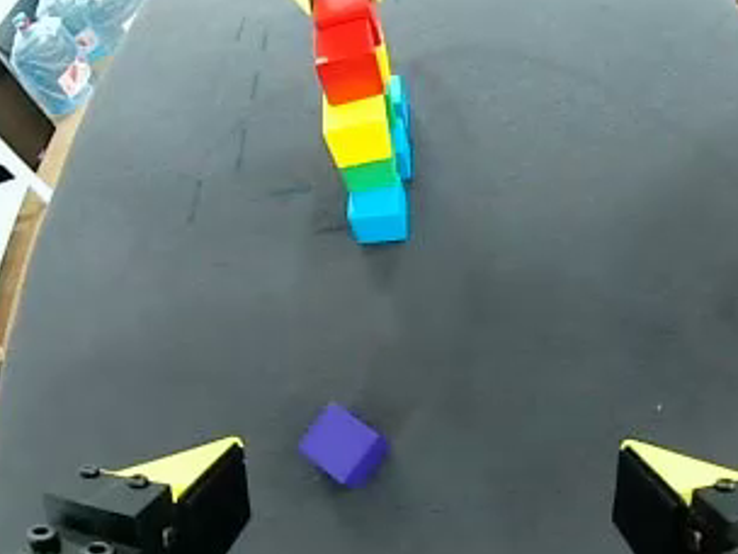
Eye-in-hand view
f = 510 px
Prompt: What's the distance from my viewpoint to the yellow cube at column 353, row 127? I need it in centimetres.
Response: 25.1 cm

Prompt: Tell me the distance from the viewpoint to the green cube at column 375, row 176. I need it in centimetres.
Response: 28.7 cm

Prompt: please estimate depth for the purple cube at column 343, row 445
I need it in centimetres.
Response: 23.5 cm

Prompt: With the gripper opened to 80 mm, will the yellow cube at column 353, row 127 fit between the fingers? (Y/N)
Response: Y

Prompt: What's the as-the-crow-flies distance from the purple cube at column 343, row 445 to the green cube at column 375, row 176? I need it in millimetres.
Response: 148 mm

